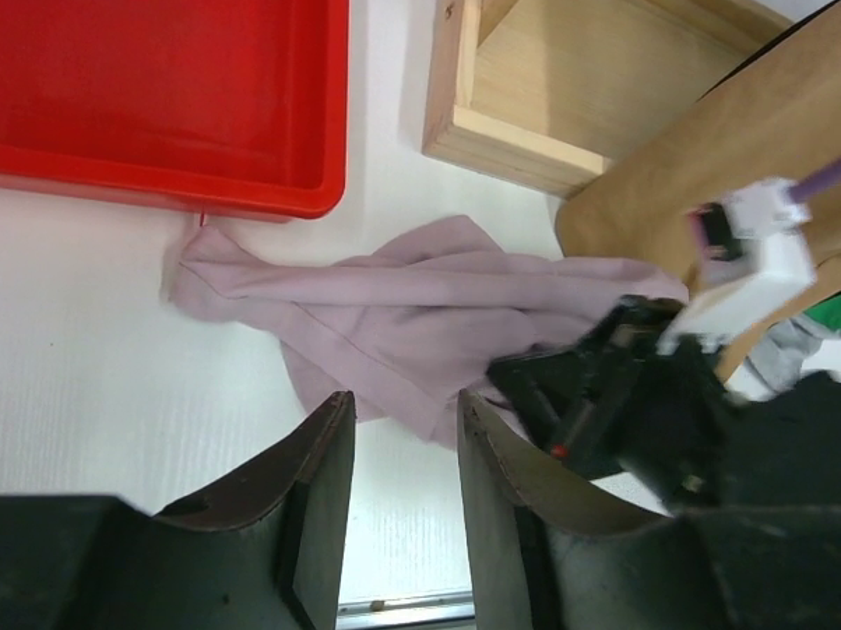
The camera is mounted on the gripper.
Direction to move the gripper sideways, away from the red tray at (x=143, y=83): right.
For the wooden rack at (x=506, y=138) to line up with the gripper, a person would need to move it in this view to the left.
